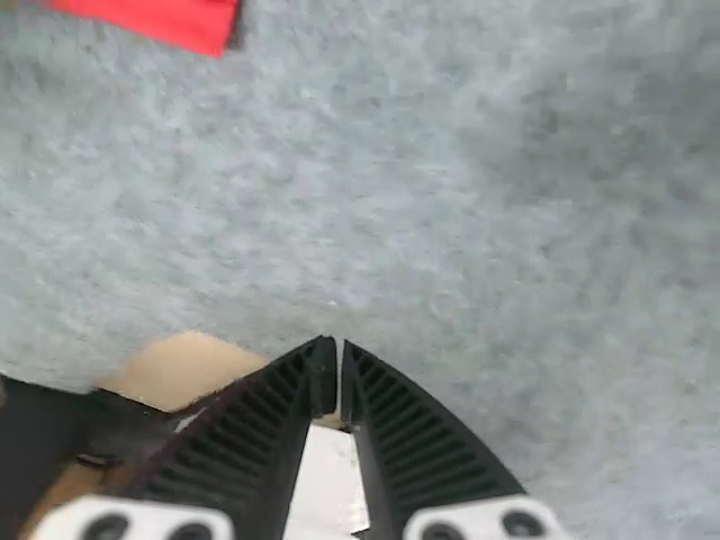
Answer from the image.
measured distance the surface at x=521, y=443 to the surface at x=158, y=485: 203 mm
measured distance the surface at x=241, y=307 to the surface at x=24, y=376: 112 mm
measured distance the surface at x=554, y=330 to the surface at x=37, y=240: 213 mm
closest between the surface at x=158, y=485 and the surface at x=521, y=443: the surface at x=158, y=485
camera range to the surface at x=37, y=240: 202 mm
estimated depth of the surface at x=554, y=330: 214 mm
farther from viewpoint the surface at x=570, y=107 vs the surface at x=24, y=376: the surface at x=24, y=376
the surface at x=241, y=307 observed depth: 216 mm
